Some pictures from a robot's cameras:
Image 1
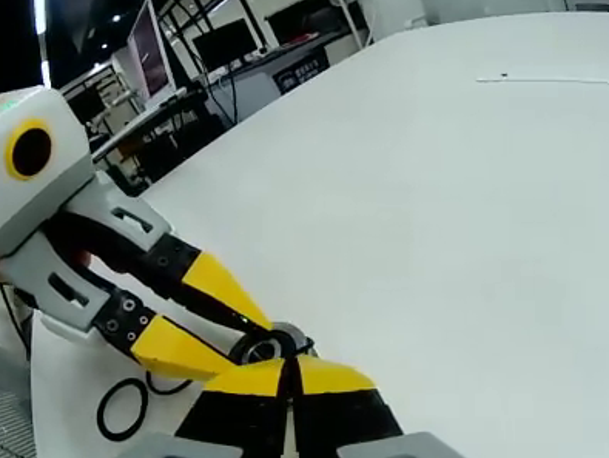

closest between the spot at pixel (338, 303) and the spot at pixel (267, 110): the spot at pixel (338, 303)
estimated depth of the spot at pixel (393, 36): 85 cm
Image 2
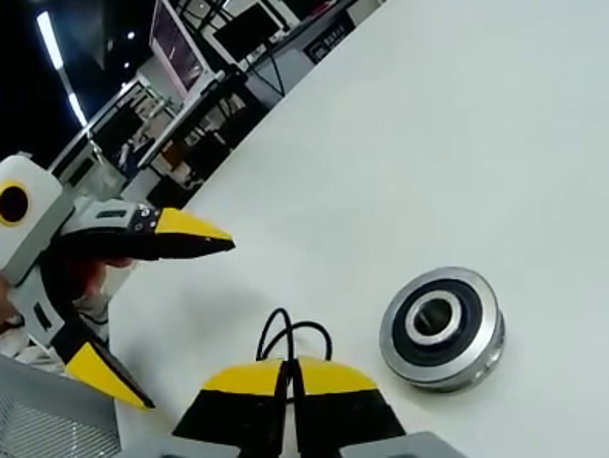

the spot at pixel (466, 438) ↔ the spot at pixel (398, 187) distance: 14 cm
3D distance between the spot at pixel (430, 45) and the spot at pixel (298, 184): 22 cm
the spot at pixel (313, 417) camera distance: 7 cm
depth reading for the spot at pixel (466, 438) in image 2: 8 cm
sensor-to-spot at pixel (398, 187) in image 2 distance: 19 cm
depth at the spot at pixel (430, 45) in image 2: 30 cm
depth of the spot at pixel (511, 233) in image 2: 11 cm
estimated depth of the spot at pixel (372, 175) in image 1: 26 cm
